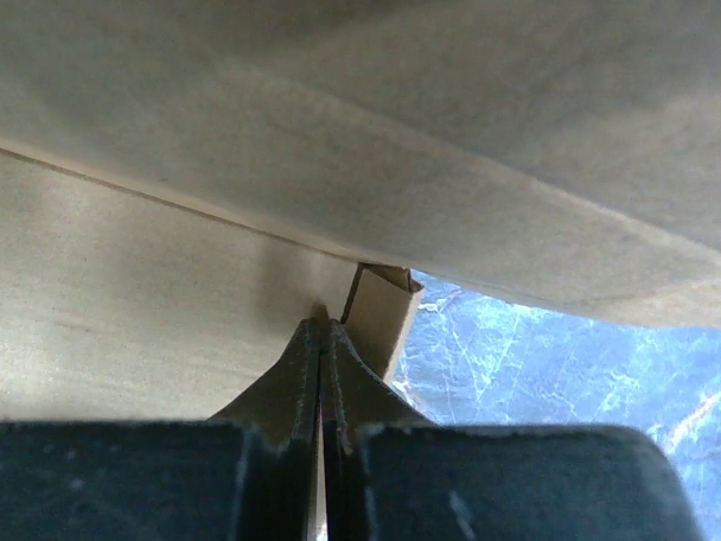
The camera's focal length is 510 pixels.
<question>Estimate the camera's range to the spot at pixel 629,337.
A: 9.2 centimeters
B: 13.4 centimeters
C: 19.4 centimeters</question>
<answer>C</answer>
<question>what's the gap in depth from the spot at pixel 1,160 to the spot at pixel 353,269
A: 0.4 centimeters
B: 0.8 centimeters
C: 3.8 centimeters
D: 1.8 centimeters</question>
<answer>C</answer>
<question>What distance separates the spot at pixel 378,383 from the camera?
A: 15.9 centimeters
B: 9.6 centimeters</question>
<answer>B</answer>
